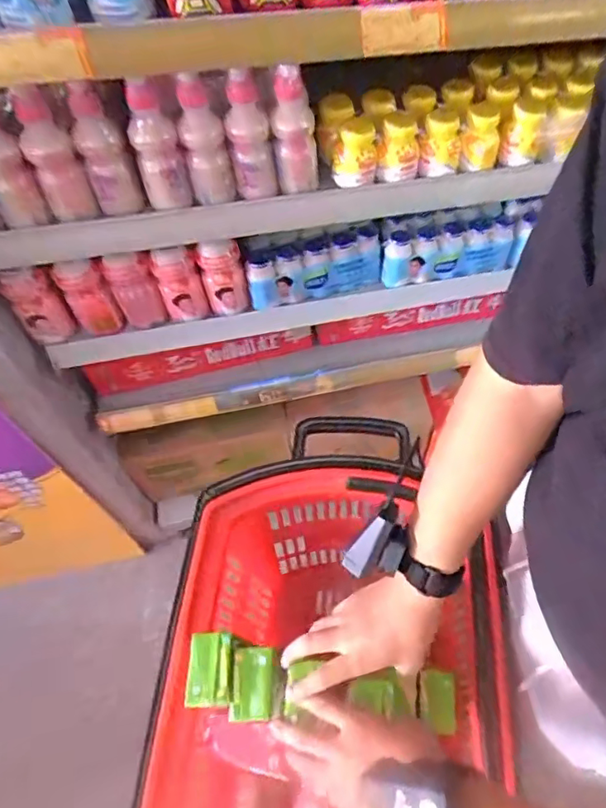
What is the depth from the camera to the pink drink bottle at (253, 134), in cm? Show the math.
Edge pixels: (235, 68), (261, 198)
Physical span across the view ~ 15.3 cm
Span in the image = sqrt((261 - 235)**2 + (198 - 68)**2) = 133 px
Focal length ~ 540 px
Depth = focal length * physical span / span in the image = 540 * 15.3 / 133 = 62.1 cm
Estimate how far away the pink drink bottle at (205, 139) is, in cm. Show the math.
Edge pixels: (186, 72), (219, 204)
Physical span across the view ~ 15.1 cm
Span in the image = sqrt((219 - 186)**2 + (204 - 72)**2) = 136 px
Depth = focal length * physical span / span in the image = 540 * 15.1 / 136 = 60.0 cm
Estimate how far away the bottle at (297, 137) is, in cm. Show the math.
Edge pixels: (287, 64), (299, 193)
Physical span across the view ~ 15.5 cm
Span in the image = sqrt((299 - 287)**2 + (193 - 64)**2) = 130 px
Depth = focal length * physical span / span in the image = 540 * 15.5 / 130 = 64.4 cm
